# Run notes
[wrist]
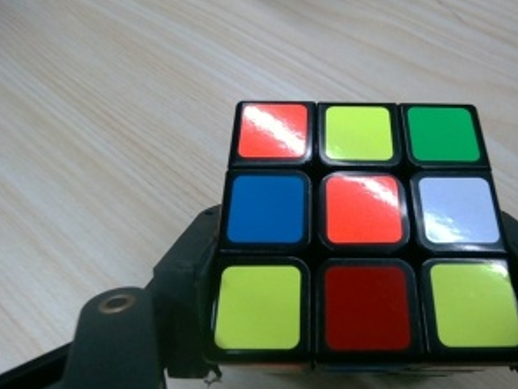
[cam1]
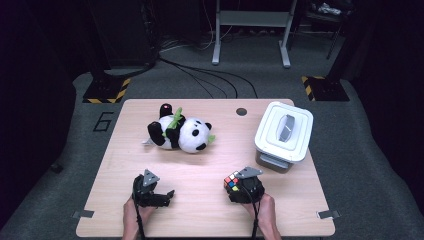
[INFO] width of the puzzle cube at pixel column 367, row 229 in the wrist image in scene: 2.0 inches
